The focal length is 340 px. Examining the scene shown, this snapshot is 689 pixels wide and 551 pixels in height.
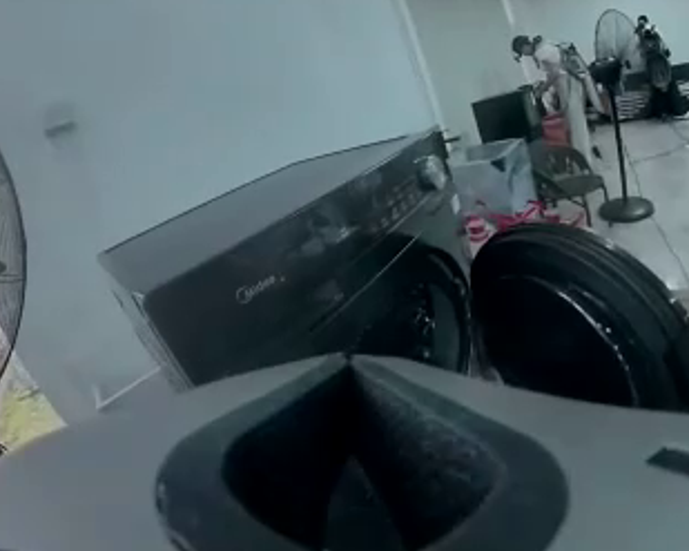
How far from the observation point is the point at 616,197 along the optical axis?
189.3cm

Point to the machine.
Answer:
(304, 246)

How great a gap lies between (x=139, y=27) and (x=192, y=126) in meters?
0.420

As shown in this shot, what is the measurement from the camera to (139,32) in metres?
0.866

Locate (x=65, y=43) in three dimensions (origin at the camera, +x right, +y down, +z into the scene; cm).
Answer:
(-90.1, -66.9, 70.6)

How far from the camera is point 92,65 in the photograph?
78.4 centimetres

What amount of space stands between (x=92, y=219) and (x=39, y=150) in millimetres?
261

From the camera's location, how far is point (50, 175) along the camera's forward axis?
0.763m

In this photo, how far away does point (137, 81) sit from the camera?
2.949 feet

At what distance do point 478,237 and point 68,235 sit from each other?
1153 mm

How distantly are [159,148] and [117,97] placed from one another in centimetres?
22.4

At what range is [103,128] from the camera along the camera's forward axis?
85.1 centimetres

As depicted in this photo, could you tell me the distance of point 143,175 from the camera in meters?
0.966

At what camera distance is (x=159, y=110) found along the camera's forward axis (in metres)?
0.970

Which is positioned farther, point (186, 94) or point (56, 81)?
point (186, 94)

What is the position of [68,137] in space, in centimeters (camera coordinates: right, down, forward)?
(-83.8, -36.5, 78.0)
